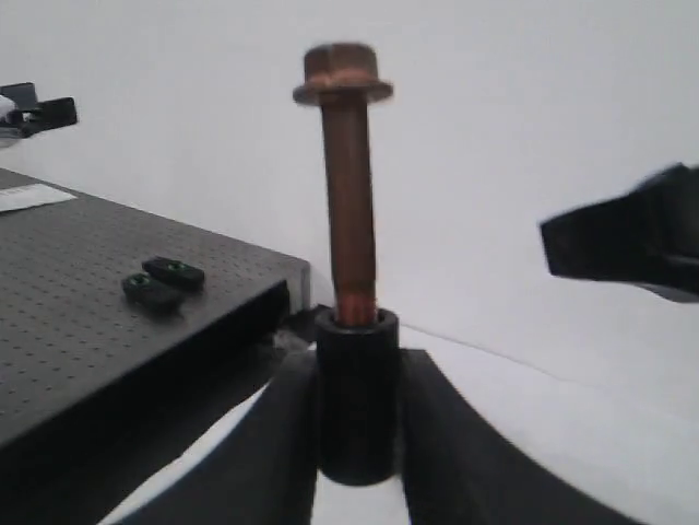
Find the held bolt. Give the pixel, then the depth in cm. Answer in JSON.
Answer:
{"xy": [350, 186], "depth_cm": 10.2}

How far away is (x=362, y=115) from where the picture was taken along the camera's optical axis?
10.2cm

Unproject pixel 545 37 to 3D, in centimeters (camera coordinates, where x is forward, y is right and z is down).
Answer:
(56.5, 20.3, -20.9)

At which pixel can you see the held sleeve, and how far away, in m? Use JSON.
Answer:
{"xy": [355, 410], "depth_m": 0.105}

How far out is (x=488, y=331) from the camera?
719mm

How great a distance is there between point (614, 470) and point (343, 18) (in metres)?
0.593

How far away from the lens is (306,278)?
85.2 centimetres

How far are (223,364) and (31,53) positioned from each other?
0.741 m

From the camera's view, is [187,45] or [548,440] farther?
[187,45]

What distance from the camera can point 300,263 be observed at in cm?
84.5

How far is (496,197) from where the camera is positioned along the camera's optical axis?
0.649 metres

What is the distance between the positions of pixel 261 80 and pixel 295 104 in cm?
6.4

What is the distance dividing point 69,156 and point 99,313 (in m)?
0.529

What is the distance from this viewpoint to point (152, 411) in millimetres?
616

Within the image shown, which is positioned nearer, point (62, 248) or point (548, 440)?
point (548, 440)

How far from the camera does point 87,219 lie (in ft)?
3.150

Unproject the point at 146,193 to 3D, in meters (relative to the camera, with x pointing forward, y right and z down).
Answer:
(0.986, -0.370, -0.084)

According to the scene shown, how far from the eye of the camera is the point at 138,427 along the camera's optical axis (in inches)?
23.38

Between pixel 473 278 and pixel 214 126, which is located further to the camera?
pixel 214 126
